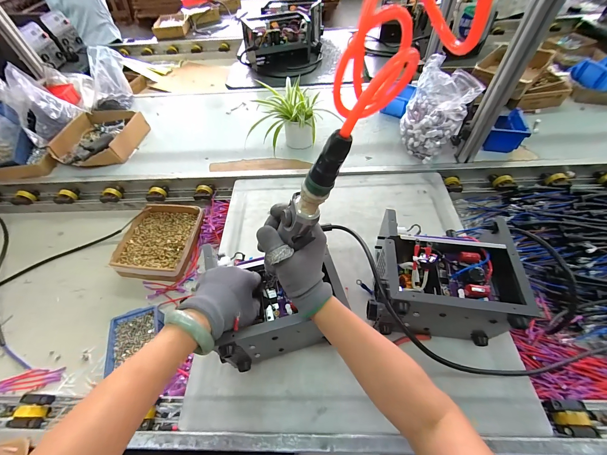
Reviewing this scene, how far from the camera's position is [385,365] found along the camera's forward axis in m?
0.31

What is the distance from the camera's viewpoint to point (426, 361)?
44.8 centimetres

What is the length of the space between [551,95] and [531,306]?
93.7cm

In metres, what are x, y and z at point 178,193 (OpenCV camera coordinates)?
(-0.399, -0.109, 0.834)

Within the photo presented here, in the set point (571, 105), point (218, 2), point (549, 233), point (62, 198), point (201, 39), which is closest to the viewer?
point (549, 233)

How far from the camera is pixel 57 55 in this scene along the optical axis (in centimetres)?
130.3

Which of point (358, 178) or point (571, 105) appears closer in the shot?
point (358, 178)

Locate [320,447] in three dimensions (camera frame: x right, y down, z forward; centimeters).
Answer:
(2.6, 34.3, 40.9)

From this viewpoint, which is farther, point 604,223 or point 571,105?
point 571,105

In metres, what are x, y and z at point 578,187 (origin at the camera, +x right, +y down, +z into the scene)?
(0.785, -0.114, 0.750)

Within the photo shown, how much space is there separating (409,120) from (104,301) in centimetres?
94.6

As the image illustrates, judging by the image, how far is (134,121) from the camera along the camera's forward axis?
2.931ft

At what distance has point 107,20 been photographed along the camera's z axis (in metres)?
1.60

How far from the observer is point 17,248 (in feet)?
2.54

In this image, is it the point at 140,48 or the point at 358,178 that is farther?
the point at 140,48

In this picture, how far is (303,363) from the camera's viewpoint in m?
0.48

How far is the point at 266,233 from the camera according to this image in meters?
0.30

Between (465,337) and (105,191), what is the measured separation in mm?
1013

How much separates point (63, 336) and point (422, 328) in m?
0.79

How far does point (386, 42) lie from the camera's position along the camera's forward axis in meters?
1.28

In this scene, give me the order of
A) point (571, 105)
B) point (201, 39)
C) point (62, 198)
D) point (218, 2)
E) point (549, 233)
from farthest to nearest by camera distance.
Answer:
point (218, 2) → point (201, 39) → point (571, 105) → point (62, 198) → point (549, 233)

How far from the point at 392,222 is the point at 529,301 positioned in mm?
223

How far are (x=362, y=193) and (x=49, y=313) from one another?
85.3 cm
